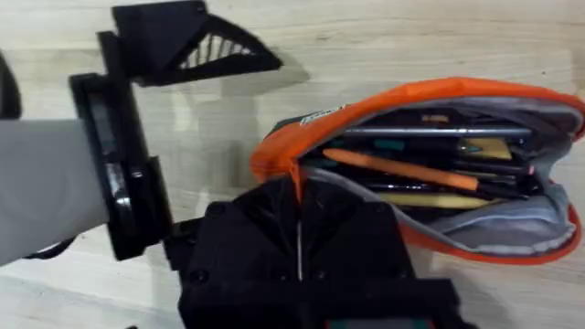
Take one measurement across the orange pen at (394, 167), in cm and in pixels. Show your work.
Actual size ≈ 11.3 cm
Endpoints: (322, 152), (478, 185)
Size in pixels = √((478 − 322)² + (185 − 152)²) = 159 px
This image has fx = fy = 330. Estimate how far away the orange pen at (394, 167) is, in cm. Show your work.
Distance = focal length × actual size ÷ size in pixels = 330 × 11.3 ÷ 159 = 23.5 cm
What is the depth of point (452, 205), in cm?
24.9
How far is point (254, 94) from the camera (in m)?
0.33
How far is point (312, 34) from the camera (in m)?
0.31
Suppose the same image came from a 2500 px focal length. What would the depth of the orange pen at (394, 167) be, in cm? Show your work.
Distance = focal length × actual size ÷ size in pixels = 2500 × 11.3 ÷ 159 = 177.7 cm
